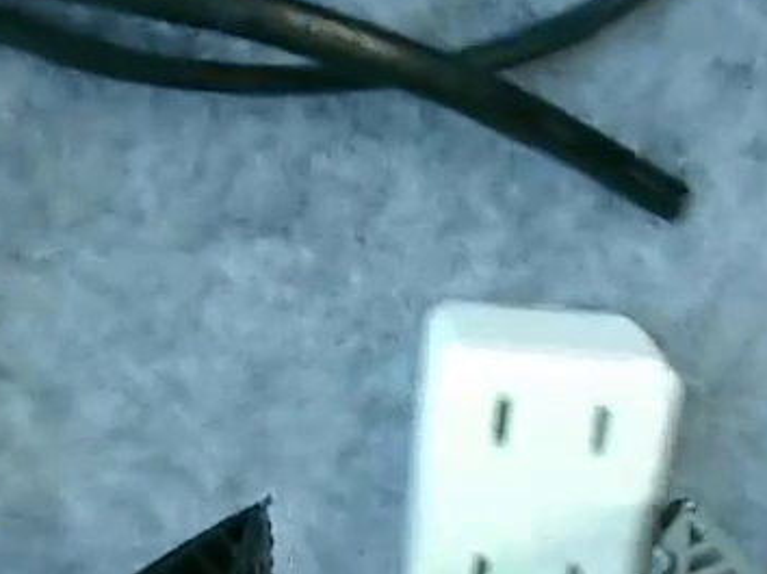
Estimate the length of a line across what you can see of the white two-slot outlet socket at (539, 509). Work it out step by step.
Actual span ~ 2.8 cm
Endpoints: (410, 500), (645, 518)
Apparent span = sqrt((645 - 410)**2 + (518 - 500)**2) = 236 px
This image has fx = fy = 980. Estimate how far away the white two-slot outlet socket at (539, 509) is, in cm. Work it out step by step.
Depth = focal length * actual span / apparent span = 980 * 2.8 / 236 = 11.6 cm
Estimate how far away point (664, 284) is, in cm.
12.9
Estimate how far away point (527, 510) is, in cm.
11.8
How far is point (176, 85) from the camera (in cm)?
11.6
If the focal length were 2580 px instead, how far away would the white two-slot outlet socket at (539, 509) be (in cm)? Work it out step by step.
Depth = focal length * actual span / apparent span = 2580 * 2.8 / 236 = 30.6 cm
